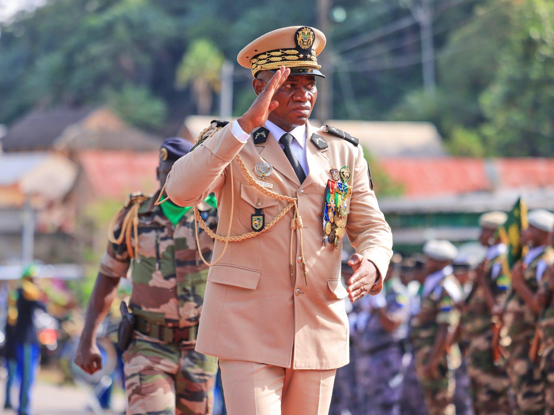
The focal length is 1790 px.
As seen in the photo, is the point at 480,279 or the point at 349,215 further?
the point at 480,279

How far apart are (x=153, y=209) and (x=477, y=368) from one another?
585cm

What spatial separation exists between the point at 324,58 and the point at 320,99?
151 inches

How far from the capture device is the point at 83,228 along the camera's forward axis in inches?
3071

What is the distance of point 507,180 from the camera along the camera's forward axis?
6525 cm

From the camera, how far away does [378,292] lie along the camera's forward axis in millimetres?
7175

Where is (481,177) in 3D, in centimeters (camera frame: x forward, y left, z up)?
(7169, -818, 120)

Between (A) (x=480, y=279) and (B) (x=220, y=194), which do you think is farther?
(A) (x=480, y=279)

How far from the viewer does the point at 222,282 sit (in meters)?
7.40

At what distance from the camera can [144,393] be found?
10.3 metres

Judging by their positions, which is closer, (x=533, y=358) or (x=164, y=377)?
(x=164, y=377)

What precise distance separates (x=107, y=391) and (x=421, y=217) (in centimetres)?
1877

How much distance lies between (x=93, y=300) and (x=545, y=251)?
4580 mm

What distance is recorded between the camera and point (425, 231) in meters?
43.7

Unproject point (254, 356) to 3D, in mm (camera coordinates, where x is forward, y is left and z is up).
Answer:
(7187, 92, -600)

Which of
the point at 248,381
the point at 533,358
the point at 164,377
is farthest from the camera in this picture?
the point at 533,358

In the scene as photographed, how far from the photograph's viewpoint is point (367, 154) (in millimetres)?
49676

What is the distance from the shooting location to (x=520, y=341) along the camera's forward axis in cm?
1458

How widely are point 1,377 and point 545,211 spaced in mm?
21767

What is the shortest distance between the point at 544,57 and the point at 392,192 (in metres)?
9.97

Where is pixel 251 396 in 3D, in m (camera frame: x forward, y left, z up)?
(7.09, 0.10, -0.75)

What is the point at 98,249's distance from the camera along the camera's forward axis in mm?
71199

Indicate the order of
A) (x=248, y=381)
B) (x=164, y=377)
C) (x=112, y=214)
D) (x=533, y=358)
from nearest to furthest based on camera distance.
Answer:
1. (x=248, y=381)
2. (x=164, y=377)
3. (x=533, y=358)
4. (x=112, y=214)
